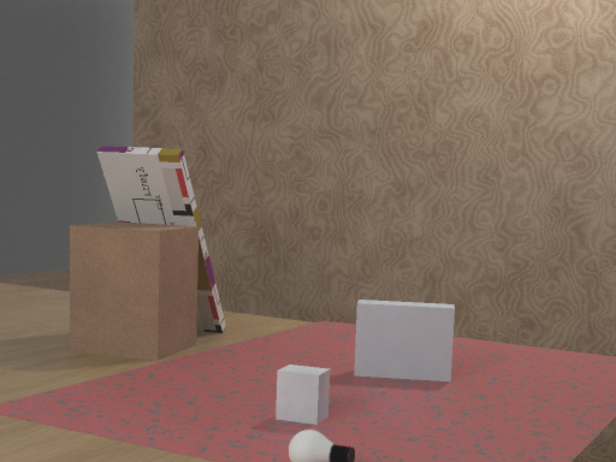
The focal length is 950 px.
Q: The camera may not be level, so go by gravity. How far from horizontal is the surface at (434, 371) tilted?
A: 90°.
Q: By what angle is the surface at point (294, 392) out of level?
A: 90°.
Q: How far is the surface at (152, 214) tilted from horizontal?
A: 58°.
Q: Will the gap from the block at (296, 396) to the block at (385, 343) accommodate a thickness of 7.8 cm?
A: Yes.
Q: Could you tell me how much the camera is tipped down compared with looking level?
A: 4°.
